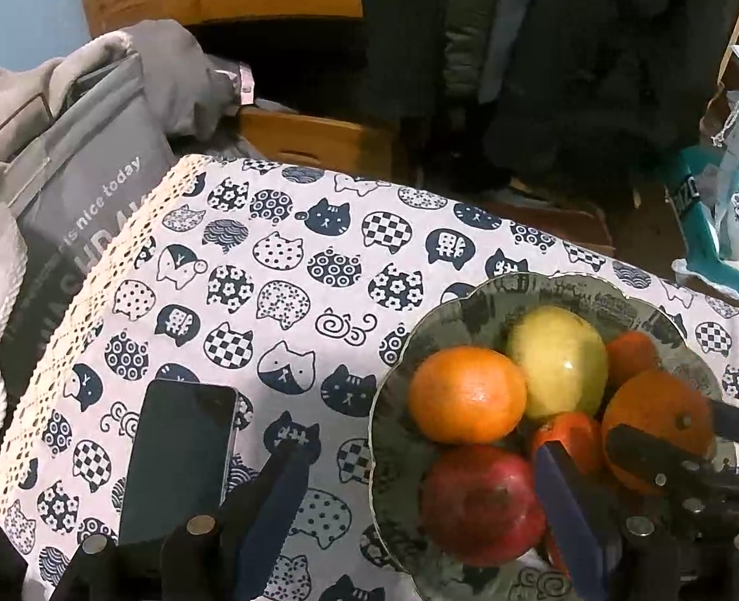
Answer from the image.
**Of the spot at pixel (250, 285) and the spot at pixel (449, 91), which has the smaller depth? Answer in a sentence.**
The spot at pixel (250, 285) is nearer.

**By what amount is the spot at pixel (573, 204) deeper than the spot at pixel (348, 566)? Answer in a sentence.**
My estimate is 19.0 in.

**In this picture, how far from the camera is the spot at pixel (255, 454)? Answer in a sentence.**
I'd say 9.6 in.

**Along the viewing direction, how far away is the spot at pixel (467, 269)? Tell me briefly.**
Somewhere near 11.8 in.

